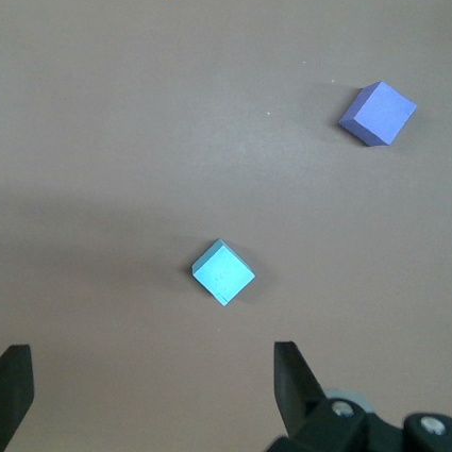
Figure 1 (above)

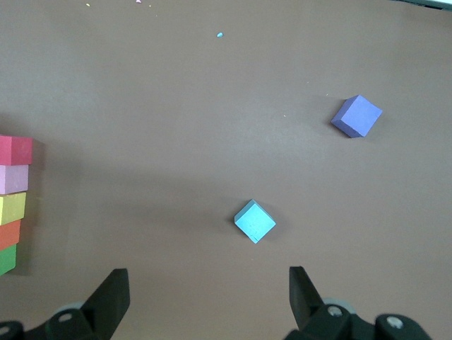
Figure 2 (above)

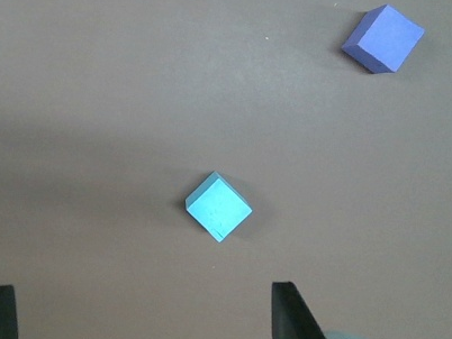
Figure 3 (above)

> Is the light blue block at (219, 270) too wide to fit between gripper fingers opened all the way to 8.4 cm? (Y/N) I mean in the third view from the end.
N
